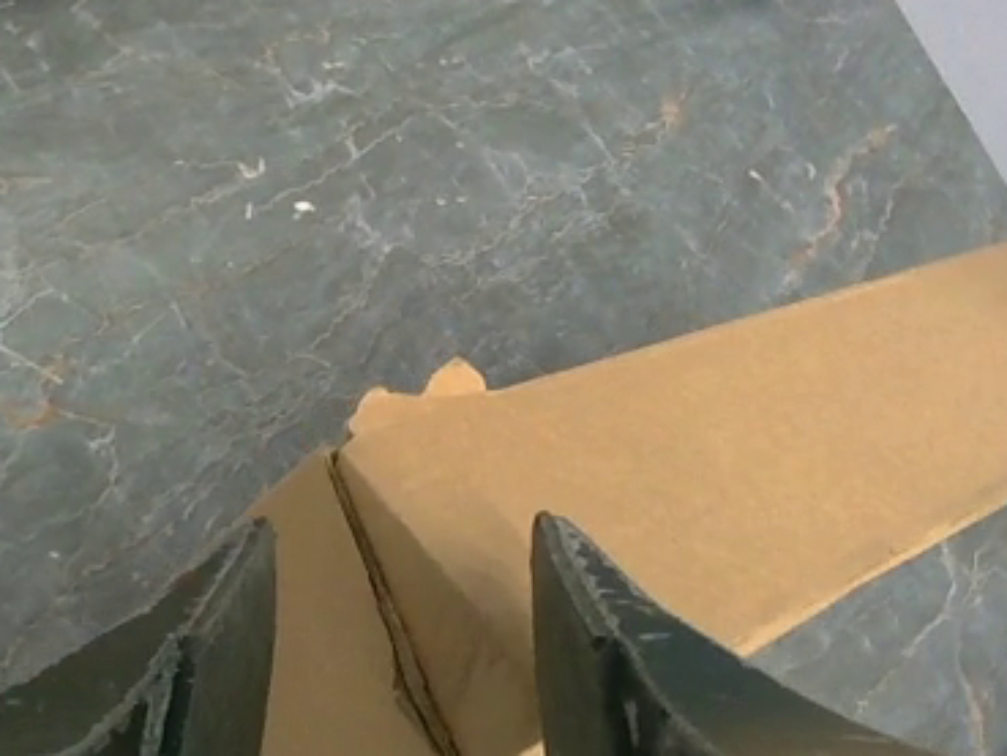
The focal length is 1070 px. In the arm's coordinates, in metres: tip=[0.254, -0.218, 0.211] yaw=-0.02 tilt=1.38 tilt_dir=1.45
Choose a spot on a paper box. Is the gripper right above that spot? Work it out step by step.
Paper box: at (770, 459)
Going straight down, the gripper lands at: (344, 586)
Offset right in the image ≈ 0.080 m
Offset up in the image ≈ 0.033 m
Image right, in the arm's axes = (cos(yaw), sin(yaw)) = (cos(-0.02), sin(-0.02)) = (1.000, -0.020)
Image up, in the arm's axes = (-sin(yaw), cos(yaw)) = (0.020, 1.000)
Move = offset right · image right + offset up · image up = 0.080 · (1.000, -0.020) + 0.033 · (0.020, 1.000) = (0.081, 0.031) m
New position = tip + move = (0.254, -0.218) + (0.081, 0.031) = (0.335, -0.187) m
Length of the move = √(0.081² + 0.031²) = 0.087 m
Lined up (within 0.02 m)? 0.087 ≥ 0.02, so no
